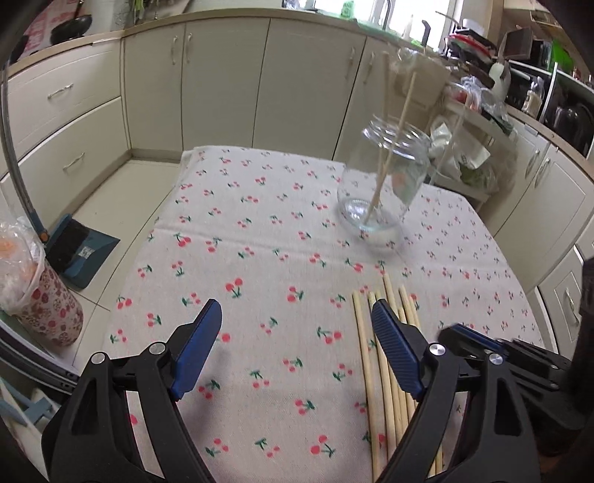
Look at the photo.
Prompt: How much more depth does point (193,167) have than point (363,363), in centimetres?
Response: about 13.1 cm

Prompt: Work out how far point (117,171) is from the camera's viewpoint. Measure in centimetres.
Response: about 94.0 cm

Prompt: Say how far point (351,350) is from point (163,349). Measure in centimetres.
Response: about 13.0 cm

Prompt: Estimate the true distance between point (277,259) and point (193,167). Measure in centimetres.
Response: about 18.5 cm

